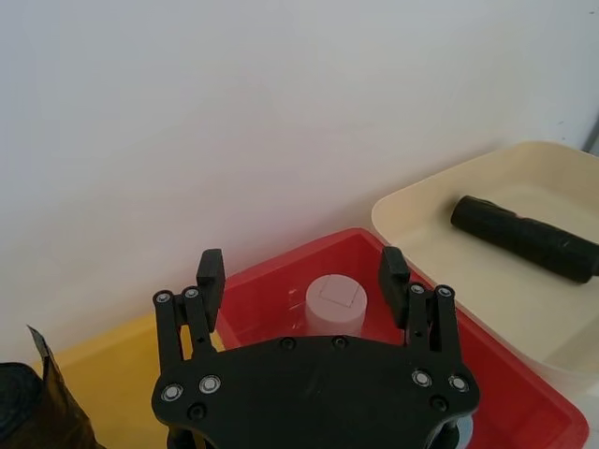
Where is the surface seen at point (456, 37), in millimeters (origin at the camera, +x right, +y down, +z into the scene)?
(170, -202, 393)

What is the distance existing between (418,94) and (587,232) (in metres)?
0.310

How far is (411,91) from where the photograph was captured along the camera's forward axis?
0.395m

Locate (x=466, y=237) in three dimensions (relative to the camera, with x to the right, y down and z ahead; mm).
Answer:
(233, 16, 509)

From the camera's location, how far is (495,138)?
1.768 ft

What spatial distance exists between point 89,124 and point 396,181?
13.45 inches

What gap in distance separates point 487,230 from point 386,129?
0.195m

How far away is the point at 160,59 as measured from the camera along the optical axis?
0.799ft

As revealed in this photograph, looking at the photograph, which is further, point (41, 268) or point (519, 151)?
point (519, 151)

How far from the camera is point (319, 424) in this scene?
0.320ft

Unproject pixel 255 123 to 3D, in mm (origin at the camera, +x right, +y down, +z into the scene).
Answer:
(-37, -86, 309)

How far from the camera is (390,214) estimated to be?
0.445 meters

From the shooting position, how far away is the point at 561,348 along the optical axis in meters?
0.368

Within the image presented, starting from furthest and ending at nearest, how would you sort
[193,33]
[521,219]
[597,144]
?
1. [597,144]
2. [521,219]
3. [193,33]

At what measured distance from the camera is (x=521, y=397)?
0.266 m

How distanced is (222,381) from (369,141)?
13.28 inches

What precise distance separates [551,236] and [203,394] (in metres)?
0.460

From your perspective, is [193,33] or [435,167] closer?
[193,33]

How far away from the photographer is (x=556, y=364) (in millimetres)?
353

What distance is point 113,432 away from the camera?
10.85 inches

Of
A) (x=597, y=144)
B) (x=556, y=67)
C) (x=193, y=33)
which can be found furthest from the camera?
(x=597, y=144)

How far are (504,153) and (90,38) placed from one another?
522 mm

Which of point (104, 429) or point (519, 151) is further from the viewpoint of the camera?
point (519, 151)
